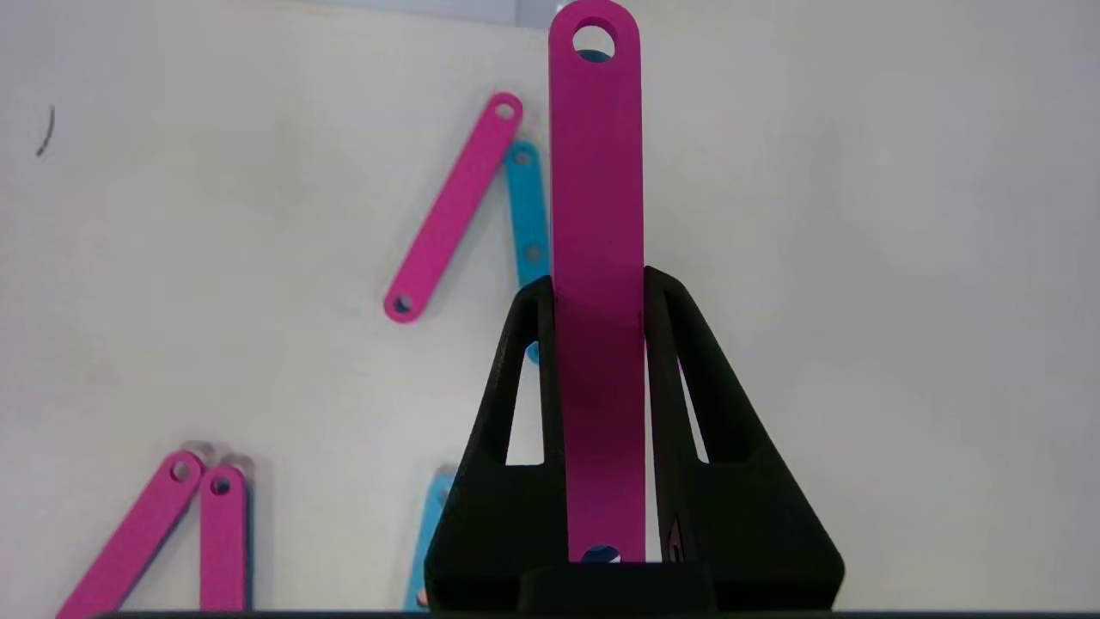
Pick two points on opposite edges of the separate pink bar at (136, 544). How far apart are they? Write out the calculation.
True span ≈ 2.2 cm
Endpoints: (116, 530), (154, 556)
Span in pixels = √((154 − 116)² + (556 − 530)²) = 46 px
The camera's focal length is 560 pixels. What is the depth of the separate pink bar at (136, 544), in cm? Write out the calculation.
Depth = focal length × true span / span in pixels = 560 × 2.2 / 46 = 26.8 cm
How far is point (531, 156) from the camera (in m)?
0.300
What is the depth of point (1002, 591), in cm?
30.3
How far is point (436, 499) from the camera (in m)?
0.274
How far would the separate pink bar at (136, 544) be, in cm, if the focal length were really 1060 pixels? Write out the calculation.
Depth = focal length × true span / span in pixels = 1060 × 2.2 / 46 = 50.7 cm
